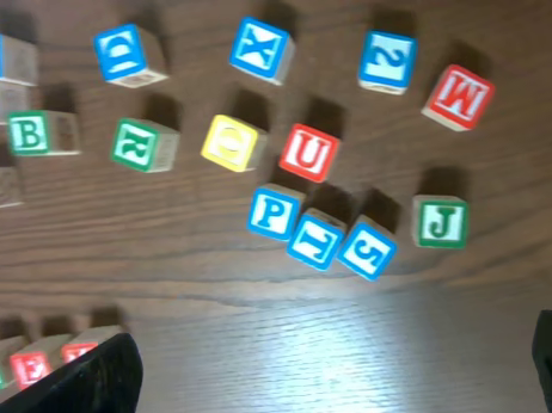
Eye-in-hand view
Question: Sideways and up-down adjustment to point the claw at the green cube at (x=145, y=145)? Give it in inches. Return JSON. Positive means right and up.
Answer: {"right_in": -4.8, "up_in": 0.2}

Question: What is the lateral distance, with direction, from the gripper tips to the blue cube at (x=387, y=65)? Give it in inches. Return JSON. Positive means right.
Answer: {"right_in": 1.5}

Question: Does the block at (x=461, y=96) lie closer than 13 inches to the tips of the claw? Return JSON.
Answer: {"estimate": true}

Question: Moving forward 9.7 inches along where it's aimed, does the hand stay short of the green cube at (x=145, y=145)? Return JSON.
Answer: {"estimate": false}

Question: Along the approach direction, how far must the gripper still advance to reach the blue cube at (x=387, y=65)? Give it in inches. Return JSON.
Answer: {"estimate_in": 7.0}

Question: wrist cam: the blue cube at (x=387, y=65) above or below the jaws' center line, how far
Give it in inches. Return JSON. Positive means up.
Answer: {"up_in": 2.2}

